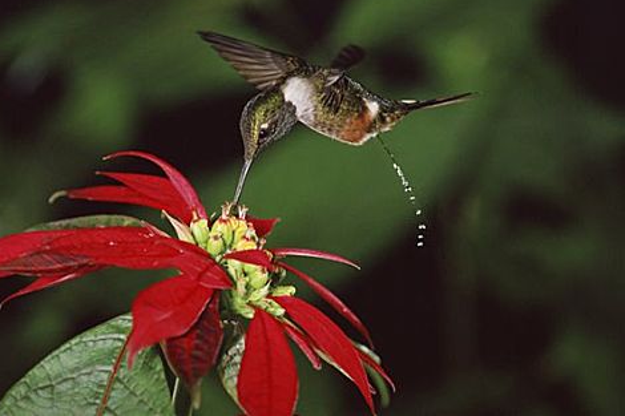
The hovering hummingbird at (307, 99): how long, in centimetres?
around 7.6 centimetres

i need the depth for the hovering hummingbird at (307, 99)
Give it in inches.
around 19.2 inches

